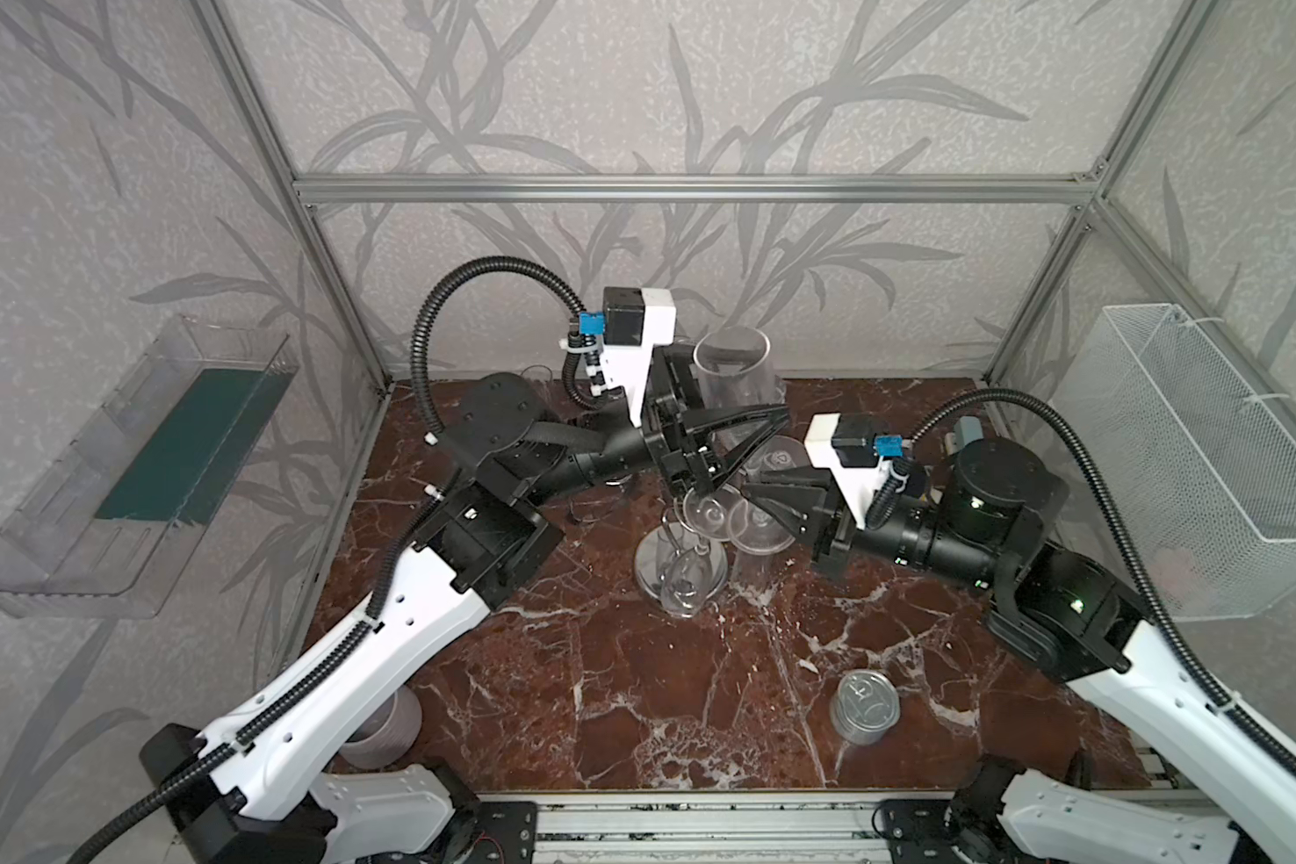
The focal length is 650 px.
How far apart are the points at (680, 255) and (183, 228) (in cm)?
68.3
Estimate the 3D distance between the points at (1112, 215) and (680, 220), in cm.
63.1
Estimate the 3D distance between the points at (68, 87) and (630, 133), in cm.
61.7
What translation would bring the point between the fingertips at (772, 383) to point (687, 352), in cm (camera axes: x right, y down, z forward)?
-6.3, -2.5, 1.8
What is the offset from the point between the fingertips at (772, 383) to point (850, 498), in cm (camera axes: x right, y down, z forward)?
6.0, 8.6, 0.5
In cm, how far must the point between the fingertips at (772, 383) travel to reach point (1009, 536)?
19.4
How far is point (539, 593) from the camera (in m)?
0.957
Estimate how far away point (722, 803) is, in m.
0.788
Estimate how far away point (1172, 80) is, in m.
0.838
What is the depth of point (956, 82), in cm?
87.7
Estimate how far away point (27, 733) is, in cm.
58.2
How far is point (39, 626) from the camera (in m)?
0.599
